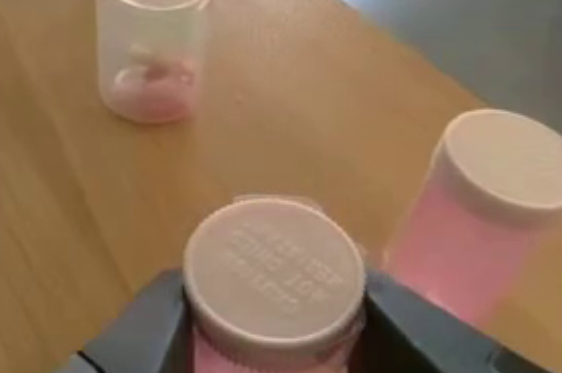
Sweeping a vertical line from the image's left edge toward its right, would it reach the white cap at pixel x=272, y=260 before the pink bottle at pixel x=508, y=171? yes
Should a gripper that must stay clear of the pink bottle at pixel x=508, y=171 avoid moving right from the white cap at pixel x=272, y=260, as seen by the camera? yes
